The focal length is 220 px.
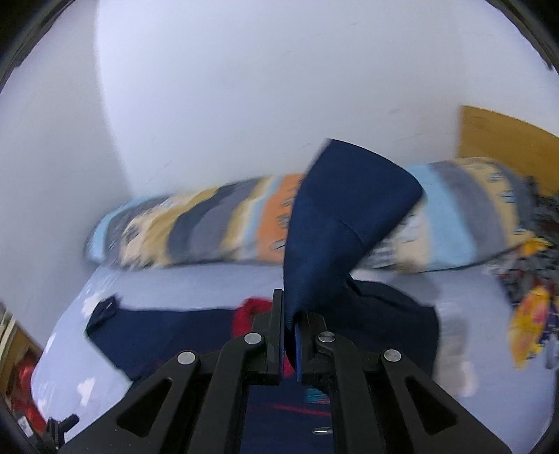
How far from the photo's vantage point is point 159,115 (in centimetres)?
86.8

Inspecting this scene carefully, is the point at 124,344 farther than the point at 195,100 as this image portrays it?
No

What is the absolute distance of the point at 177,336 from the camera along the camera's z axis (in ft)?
1.43

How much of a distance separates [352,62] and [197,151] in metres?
0.88

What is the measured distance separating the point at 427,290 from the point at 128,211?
1.22 meters

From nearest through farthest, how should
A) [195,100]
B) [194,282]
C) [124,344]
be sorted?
[124,344]
[194,282]
[195,100]

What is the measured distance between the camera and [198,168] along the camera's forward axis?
3.412 ft

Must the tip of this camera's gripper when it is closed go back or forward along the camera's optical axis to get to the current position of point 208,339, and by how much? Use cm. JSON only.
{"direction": "forward", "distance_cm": 29.6}

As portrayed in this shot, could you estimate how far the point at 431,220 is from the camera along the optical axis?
46.6 centimetres

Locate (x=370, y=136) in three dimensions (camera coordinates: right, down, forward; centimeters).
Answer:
(40.9, -48.8, 86.3)

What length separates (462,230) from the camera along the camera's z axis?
1.345 ft

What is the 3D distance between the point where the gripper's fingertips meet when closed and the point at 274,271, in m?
0.47

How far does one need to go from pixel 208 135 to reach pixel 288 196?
23.80 inches

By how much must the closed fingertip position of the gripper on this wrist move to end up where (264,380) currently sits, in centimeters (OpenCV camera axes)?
(-0.8, 1.7, -6.1)

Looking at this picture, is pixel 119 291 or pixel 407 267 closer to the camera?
pixel 407 267

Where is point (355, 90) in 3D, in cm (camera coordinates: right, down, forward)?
(32.2, -66.8, 75.2)

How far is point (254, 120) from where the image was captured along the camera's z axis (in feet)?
2.89

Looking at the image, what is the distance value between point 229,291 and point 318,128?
2.584ft

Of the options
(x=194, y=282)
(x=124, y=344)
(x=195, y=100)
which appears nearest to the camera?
(x=124, y=344)

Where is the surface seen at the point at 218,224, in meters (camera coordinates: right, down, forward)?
(-0.198, -0.046, 0.631)

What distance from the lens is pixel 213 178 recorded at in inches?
41.98

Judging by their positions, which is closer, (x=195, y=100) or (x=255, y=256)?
(x=255, y=256)

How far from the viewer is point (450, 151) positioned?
0.81 metres

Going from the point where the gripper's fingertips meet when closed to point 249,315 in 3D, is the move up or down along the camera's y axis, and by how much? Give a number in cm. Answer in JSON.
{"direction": "down", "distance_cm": 13.4}

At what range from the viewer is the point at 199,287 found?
59.3cm

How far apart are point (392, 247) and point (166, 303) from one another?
644 millimetres

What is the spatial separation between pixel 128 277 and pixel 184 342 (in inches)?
19.14
